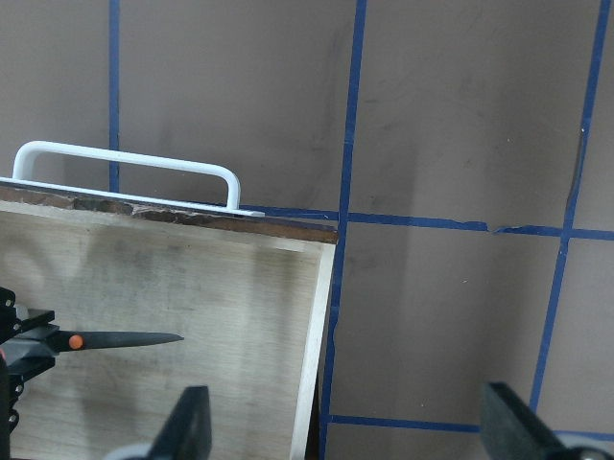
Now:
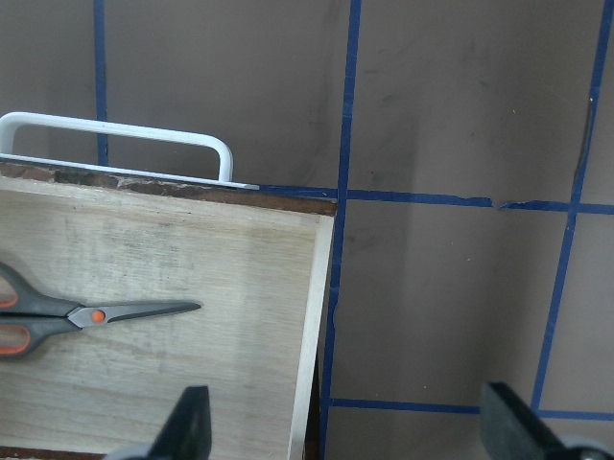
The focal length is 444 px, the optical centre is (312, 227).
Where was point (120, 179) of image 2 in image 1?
[134, 207]
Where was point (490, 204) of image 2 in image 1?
[486, 228]
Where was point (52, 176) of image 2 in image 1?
[70, 204]
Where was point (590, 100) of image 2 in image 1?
[582, 130]
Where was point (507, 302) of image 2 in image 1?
[503, 323]
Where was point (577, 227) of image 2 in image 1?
[569, 251]
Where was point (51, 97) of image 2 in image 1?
[66, 121]
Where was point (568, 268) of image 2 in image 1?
[561, 291]
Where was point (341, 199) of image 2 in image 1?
[342, 222]
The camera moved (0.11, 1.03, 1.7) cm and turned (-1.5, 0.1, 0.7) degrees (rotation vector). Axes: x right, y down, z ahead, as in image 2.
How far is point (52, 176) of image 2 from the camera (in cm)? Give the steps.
Same point in image 1: (70, 204)
Lens distortion: small
Corrected for the turn = (70, 204) rotated by (1.5, -0.1, -0.7) degrees = (68, 195)
Parallax in y = 195 - 176 = 19 px
Pixels from centre = 195 - 227 = -32 px
Depth = (focal length · move down - pixels from centre · move ahead) / parallax = (444 · 1.03 - (-32) · 1.7) / 19 = (457.32 - (-54.4)) / 19 = 511.72 / 19 = 26.9 cm
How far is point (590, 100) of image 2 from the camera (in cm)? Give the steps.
Same point in image 1: (582, 130)
Lens distortion: small
Corrected for the turn = (582, 130) rotated by (1.5, -0.1, -0.7) degrees = (581, 115)
Parallax in y = 115 - 100 = 15 px
Pixels from centre = 115 - 227 = -112 px
Depth = (focal length · move down - pixels from centre · move ahead) / parallax = (444 · 1.03 - (-112) · 1.7) / 15 = (457.32 - (-190.4)) / 15 = 647.72 / 15 = 43.2 cm
